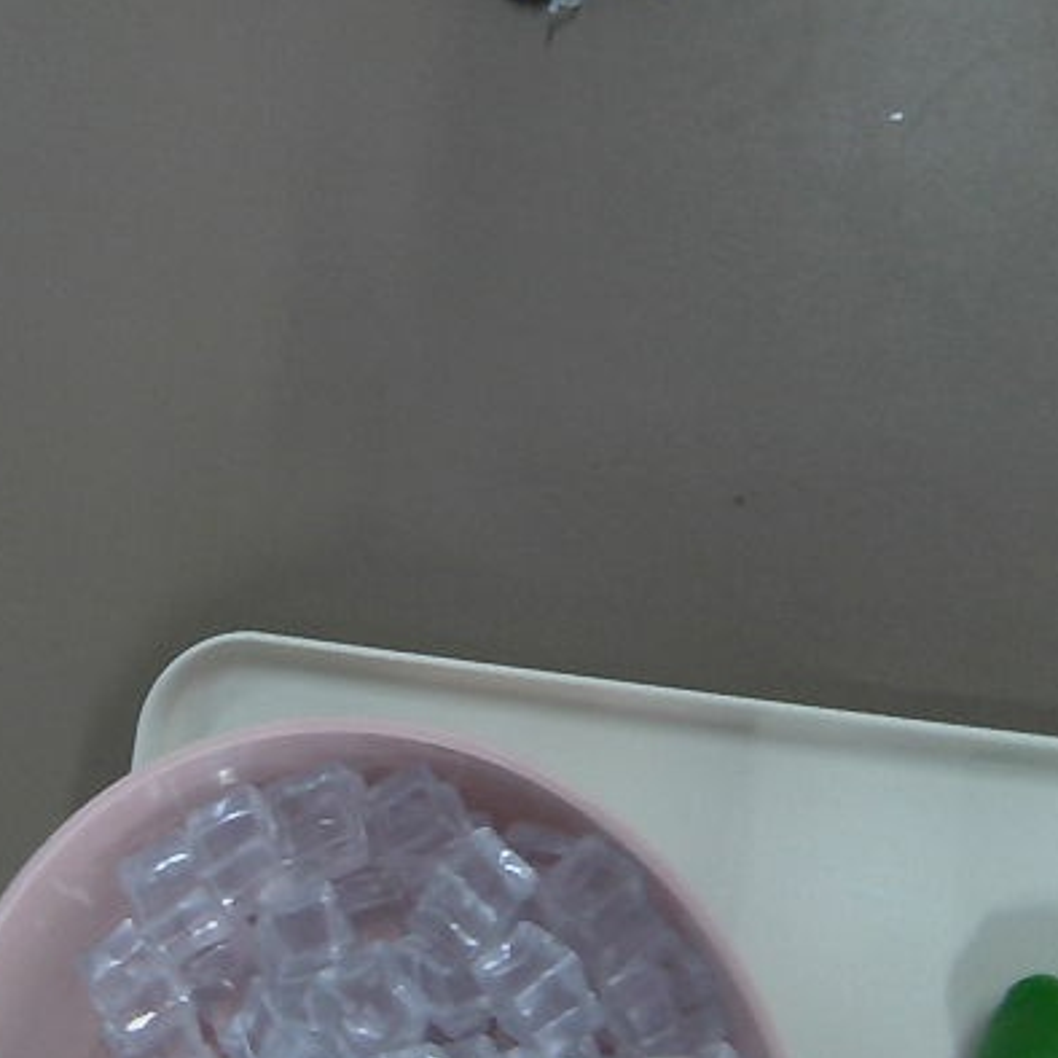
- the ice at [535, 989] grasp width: 2.4 cm
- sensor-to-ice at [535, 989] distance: 29.9 cm
